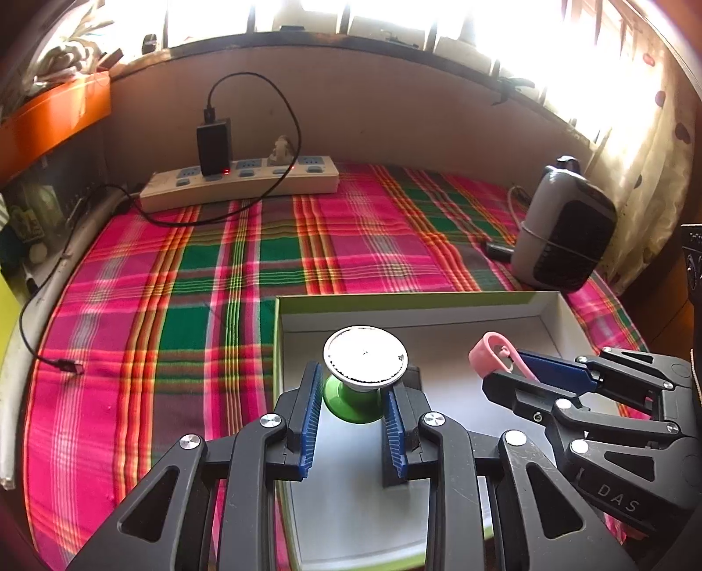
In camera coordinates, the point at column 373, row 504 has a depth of 11 centimetres.
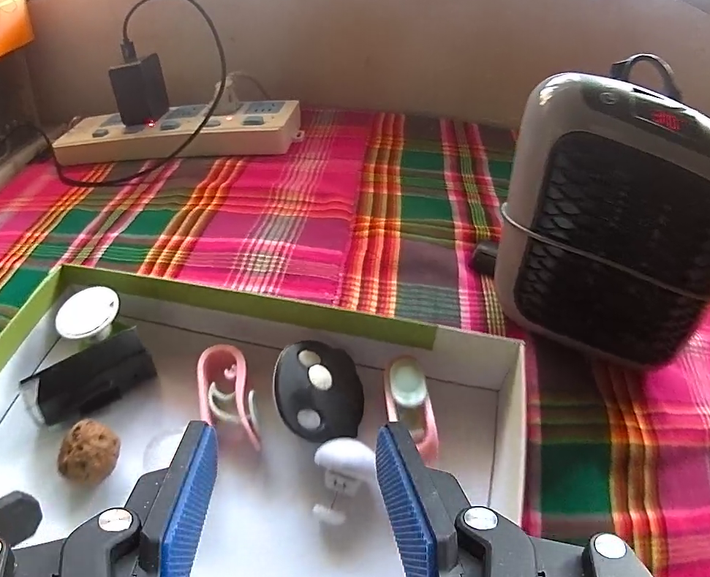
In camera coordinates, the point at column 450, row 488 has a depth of 9 centimetres.
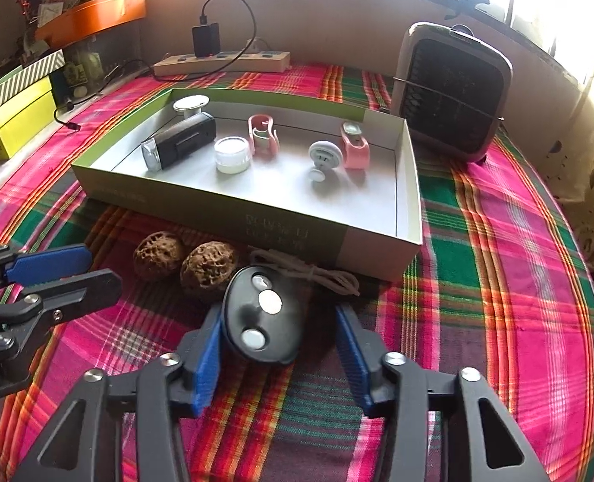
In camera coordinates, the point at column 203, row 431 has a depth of 9 centimetres.
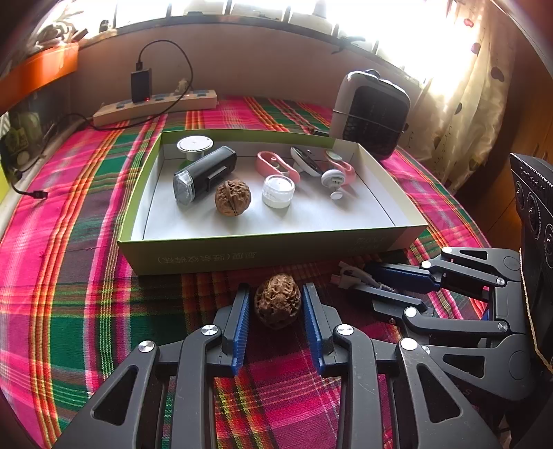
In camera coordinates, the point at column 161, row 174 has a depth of 18 centimetres.
